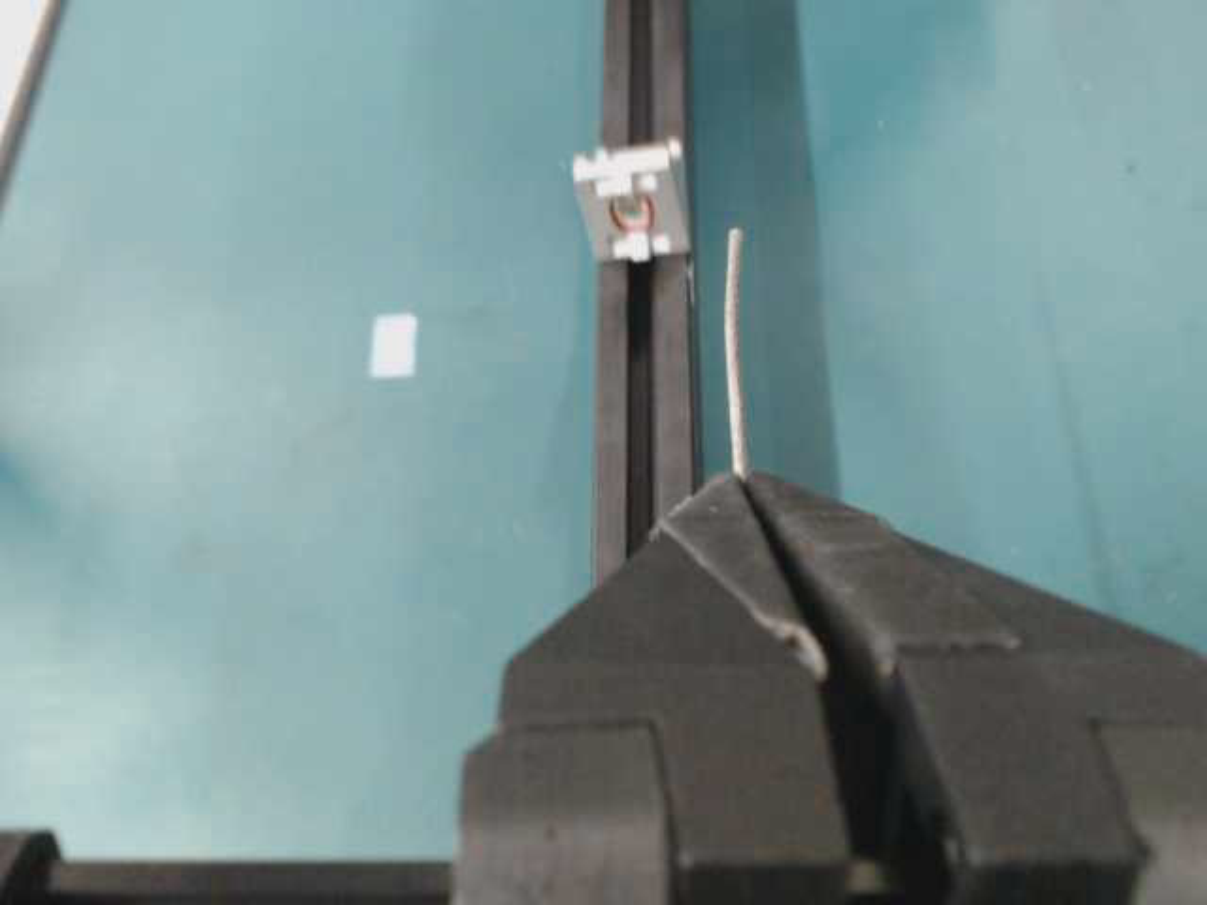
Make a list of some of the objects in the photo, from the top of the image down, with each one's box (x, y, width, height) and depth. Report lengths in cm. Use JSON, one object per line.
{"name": "black metal rail", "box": [594, 0, 104, 581], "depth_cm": 24.8}
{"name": "silver metal bracket", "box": [573, 138, 117, 124], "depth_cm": 24.2}
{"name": "small white square", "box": [370, 313, 47, 66], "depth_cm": 30.6}

